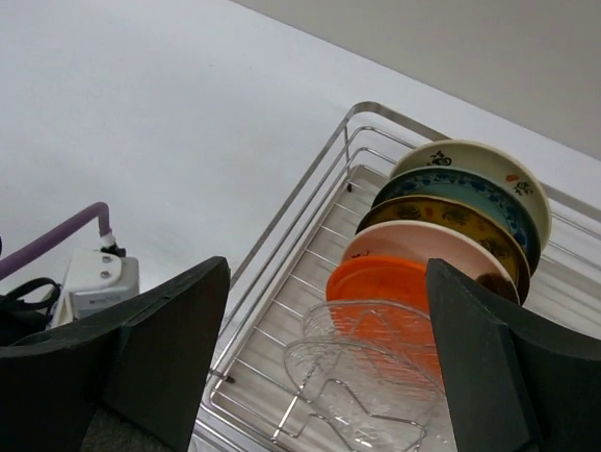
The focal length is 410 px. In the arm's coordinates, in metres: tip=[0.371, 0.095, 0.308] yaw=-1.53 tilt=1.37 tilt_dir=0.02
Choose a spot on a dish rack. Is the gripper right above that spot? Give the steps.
Dish rack: at (599, 279)
Spot straight below the gripper: (311, 369)
Error right in the image ≈ 0.333 m
Error up in the image ≈ 0.106 m
Image right, in the arm's axes = (cos(yaw), sin(yaw)) = (cos(-1.53), sin(-1.53)) = (0.041, -0.999)
Image up, in the arm's axes = (-sin(yaw), cos(yaw)) = (0.999, 0.041)
Move = error right · image right + error up · image up = 0.333 · (0.041, -0.999) + 0.106 · (0.999, 0.041) = (0.120, -0.328) m
New position = tip + move = (0.371, 0.095) + (0.120, -0.328) = (0.491, -0.233) m
Length of the move = √(0.120² + (-0.328)²) = 0.349 m
Lined up (within 0.02 m)? 0.349 ≥ 0.02, so no
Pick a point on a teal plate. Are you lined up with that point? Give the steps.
Teal plate: at (453, 183)
Spot straight below the gripper: (311, 369)
Error right in the image ≈ 0.104 m
Error up in the image ≈ 0.120 m
Image right, in the arm's axes = (cos(yaw), sin(yaw)) = (cos(-1.53), sin(-1.53)) = (0.041, -0.999)
Image up, in the arm's axes = (-sin(yaw), cos(yaw)) = (0.999, 0.041)
Move = error right · image right + error up · image up = 0.104 · (0.041, -0.999) + 0.120 · (0.999, 0.041) = (0.124, -0.099) m
New position = tip + move = (0.371, 0.095) + (0.124, -0.099) = (0.495, -0.004) m
Length of the move = √(0.124² + (-0.099)²) = 0.159 m
Lined up (within 0.02 m)? 0.159 ≥ 0.02, so no
